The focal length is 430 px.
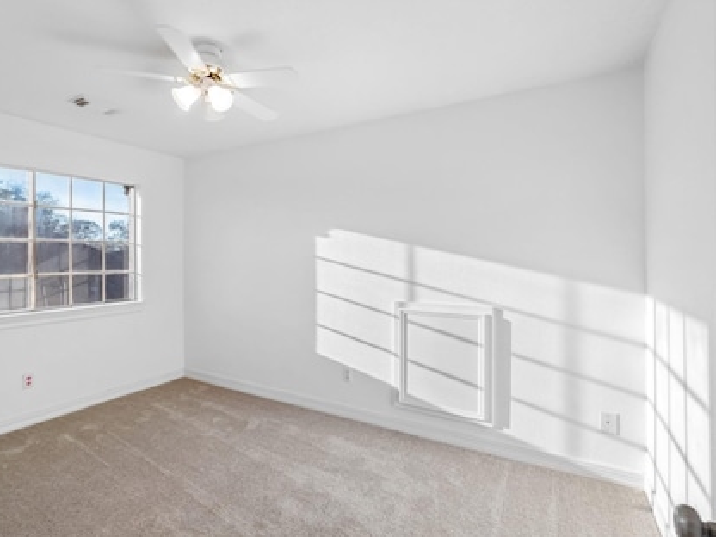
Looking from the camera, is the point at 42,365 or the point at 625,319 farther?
the point at 42,365

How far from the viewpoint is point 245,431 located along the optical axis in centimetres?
325

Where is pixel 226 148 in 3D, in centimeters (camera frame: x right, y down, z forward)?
(-135, -122, 416)

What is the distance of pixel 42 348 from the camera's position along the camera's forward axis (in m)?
3.35

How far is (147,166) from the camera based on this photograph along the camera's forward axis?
4124mm

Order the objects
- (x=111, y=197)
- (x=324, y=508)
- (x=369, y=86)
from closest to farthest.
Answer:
1. (x=324, y=508)
2. (x=369, y=86)
3. (x=111, y=197)

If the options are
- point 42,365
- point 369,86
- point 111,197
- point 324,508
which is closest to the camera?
point 324,508

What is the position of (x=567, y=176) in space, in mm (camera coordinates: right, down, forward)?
(1312, -596, 2805)

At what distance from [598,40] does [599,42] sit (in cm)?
3

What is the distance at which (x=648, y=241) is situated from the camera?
260 cm

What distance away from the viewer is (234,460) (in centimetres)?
280

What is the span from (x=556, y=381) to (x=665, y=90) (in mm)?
1749

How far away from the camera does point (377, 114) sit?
10.8 feet

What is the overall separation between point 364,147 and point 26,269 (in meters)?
2.97

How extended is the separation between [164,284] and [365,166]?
2.52 meters

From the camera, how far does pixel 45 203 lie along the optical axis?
3.41 m

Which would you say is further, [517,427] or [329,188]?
[329,188]

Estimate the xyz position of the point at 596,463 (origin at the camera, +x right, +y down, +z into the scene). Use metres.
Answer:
(1.44, 1.19, 2.79)

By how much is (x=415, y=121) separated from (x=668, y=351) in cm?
215

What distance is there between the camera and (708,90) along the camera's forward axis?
62.1 inches

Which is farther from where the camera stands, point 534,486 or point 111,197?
point 111,197

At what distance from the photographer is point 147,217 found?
4.16 m

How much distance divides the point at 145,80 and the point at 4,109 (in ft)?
4.57
